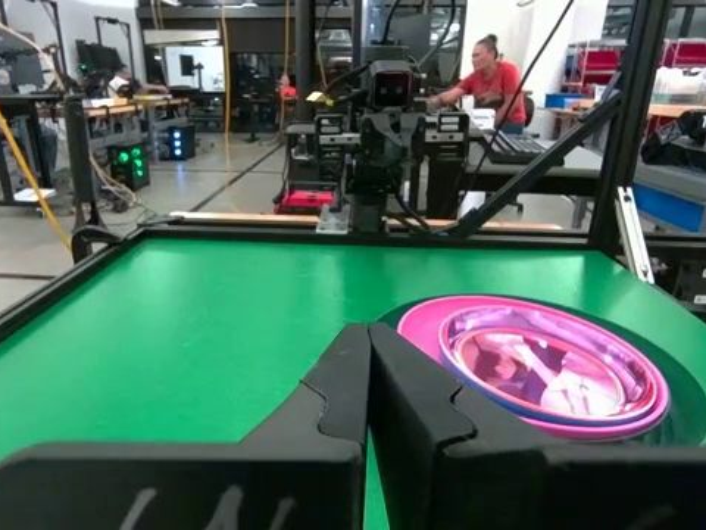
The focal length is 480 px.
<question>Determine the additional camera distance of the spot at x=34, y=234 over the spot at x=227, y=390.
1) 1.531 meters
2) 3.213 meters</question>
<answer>2) 3.213 meters</answer>
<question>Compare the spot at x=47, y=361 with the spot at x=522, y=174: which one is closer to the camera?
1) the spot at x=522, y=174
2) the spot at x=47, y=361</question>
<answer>2) the spot at x=47, y=361</answer>
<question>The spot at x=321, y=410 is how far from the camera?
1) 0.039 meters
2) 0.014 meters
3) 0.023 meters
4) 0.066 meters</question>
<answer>4) 0.066 meters</answer>
